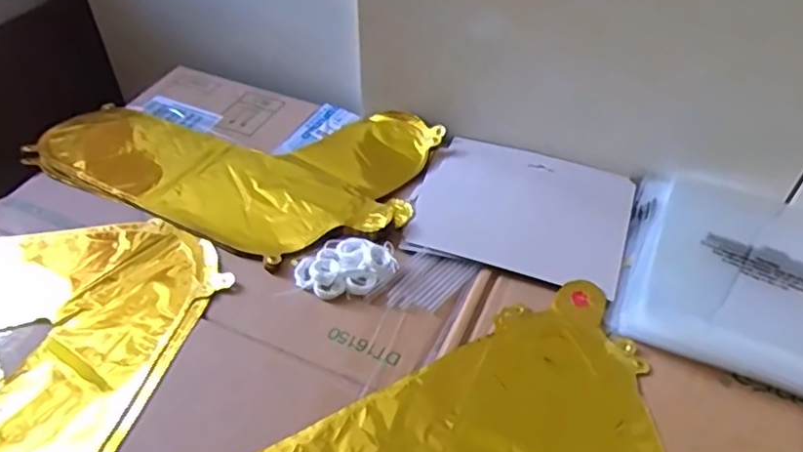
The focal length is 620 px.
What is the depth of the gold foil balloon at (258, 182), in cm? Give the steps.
Opposite edges: (22, 152), (429, 159)
Actual size ≈ 44.6 cm
Apparent size = √((429 − 22)² + (159 − 152)²) = 407 px
Distance from the camera = focal length × actual size ÷ apparent size = 620 × 44.6 ÷ 407 = 67.9 cm
